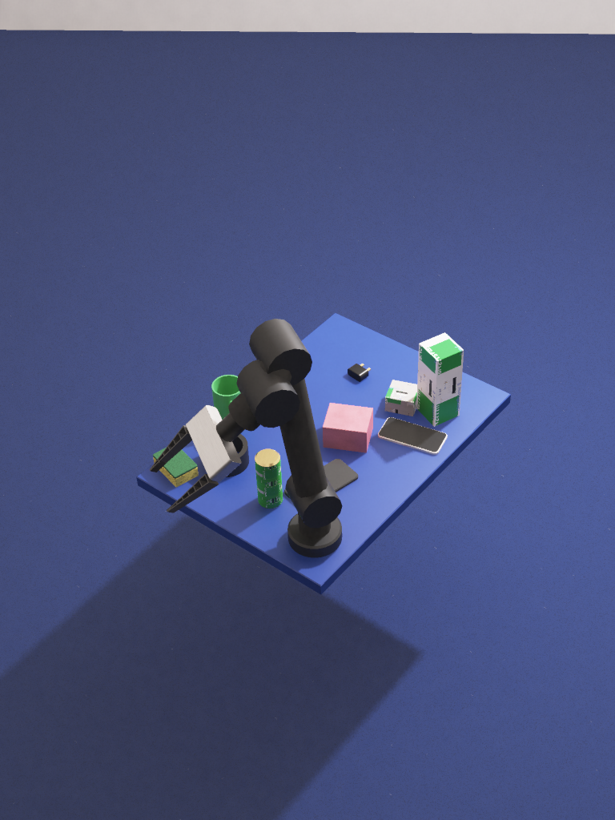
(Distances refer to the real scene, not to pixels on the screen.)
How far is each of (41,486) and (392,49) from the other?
2832 mm

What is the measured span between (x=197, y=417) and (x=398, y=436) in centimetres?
65.8

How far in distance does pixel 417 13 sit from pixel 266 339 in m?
3.781

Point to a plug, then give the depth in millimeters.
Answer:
(358,371), 3064 millimeters

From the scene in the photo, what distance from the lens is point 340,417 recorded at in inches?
113.80

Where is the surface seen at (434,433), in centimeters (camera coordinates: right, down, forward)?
(28.4, 5.3, 292.3)

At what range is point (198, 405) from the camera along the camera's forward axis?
400.6 centimetres

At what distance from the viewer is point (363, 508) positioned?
277.3cm

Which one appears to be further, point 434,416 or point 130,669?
point 130,669

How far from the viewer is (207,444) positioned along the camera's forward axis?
237.6cm

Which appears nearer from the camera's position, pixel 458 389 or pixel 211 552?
pixel 458 389

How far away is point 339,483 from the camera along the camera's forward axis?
2818 mm

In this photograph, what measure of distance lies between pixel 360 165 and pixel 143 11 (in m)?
1.488

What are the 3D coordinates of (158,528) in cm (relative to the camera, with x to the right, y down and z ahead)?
(-41.6, 33.1, 363.5)

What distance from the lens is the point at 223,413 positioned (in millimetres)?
2933

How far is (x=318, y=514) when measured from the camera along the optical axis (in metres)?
2.597

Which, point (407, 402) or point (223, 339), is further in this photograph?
point (223, 339)

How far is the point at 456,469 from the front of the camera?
3.770 m
